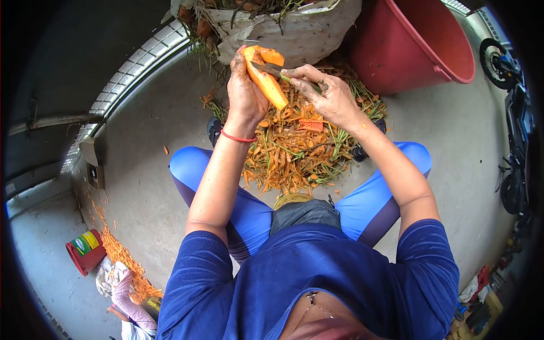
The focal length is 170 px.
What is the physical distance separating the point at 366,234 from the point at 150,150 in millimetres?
1153

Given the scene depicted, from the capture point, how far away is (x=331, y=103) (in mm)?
242

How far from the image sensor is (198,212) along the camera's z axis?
28.5cm

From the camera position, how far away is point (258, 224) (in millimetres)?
432

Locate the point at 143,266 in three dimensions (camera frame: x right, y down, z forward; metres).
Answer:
(-1.168, 0.862, 1.060)

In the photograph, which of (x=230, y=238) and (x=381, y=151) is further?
(x=230, y=238)

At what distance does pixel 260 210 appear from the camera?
0.45 metres

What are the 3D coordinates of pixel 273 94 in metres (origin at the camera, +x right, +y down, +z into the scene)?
(0.000, -0.118, 0.252)

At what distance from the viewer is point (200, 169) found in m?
0.33

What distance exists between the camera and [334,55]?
24.85 inches

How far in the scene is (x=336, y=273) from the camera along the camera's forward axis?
19.0cm

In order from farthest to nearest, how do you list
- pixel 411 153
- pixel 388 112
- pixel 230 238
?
pixel 388 112
pixel 230 238
pixel 411 153

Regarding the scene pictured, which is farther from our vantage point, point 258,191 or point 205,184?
point 258,191

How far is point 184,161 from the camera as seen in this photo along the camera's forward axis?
32.8cm

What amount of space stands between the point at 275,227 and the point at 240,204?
0.11 m

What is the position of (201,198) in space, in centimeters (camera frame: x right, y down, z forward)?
(-12.5, 4.9, 28.5)

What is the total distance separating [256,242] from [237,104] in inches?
12.95

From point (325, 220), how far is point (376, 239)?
163 millimetres

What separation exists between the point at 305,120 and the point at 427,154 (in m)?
0.48

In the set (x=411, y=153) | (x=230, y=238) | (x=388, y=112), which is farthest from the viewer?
(x=388, y=112)

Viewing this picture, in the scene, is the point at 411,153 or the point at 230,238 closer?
the point at 411,153

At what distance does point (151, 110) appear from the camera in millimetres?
823

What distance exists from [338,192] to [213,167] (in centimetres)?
70.9
